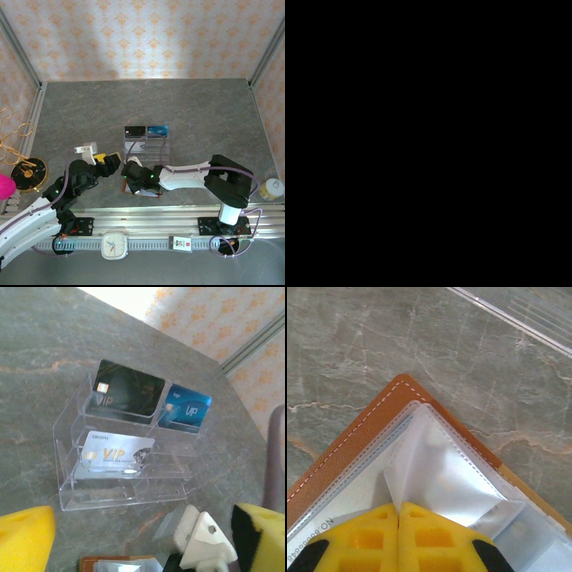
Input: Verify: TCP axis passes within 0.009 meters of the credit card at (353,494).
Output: No
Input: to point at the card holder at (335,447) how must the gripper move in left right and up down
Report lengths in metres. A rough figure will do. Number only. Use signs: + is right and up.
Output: [-0.03, +0.02]
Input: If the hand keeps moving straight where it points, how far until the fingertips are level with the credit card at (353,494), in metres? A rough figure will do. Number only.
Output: 0.01
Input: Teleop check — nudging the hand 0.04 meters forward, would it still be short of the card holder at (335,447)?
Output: No
